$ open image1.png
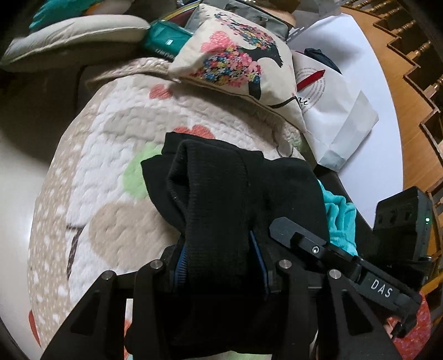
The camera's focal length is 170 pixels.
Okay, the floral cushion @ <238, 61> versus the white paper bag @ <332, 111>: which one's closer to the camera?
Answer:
The floral cushion
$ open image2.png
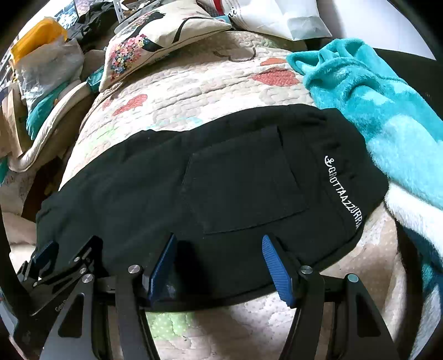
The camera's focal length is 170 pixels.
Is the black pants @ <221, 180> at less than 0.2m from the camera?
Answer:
Yep
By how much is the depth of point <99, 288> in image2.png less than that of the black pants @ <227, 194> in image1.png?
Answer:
0.041m
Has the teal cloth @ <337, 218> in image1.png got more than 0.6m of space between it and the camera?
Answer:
Nope
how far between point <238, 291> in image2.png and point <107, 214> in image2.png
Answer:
About 0.155m
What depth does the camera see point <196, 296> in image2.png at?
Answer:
About 0.109m
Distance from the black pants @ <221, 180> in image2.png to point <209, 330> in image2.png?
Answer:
About 0.126m
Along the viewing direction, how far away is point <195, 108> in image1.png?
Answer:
About 0.320m
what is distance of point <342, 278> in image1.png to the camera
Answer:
About 0.062m
